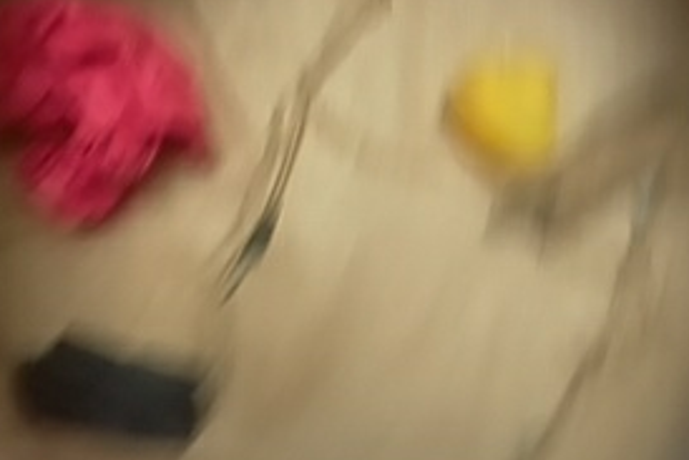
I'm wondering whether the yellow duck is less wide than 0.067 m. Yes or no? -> Yes.
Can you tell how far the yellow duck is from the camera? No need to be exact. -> 0.25 m.
